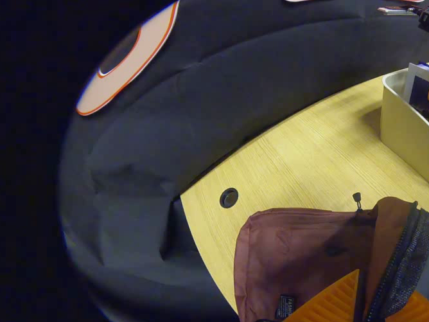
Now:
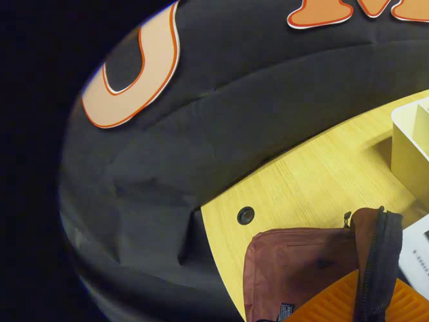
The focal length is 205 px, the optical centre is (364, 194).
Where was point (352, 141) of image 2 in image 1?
[338, 114]
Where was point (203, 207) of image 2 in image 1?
[183, 194]
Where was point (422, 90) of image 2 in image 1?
[405, 67]
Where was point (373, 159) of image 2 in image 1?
[361, 130]
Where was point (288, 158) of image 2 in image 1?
[271, 136]
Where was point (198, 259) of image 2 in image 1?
[182, 253]
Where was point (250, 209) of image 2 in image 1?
[233, 191]
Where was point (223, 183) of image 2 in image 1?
[204, 166]
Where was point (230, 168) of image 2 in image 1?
[211, 148]
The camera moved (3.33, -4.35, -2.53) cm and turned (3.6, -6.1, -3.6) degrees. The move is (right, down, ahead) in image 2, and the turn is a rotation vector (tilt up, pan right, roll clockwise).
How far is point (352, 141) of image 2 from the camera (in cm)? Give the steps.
Match in image 1: (338, 114)
Lens distortion: too large to triangulate
Depth by eye ≈ 57.8 cm
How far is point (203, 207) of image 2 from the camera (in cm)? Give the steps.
Match in image 1: (183, 194)
Lens distortion: too large to triangulate
Depth by eye ≈ 49.0 cm
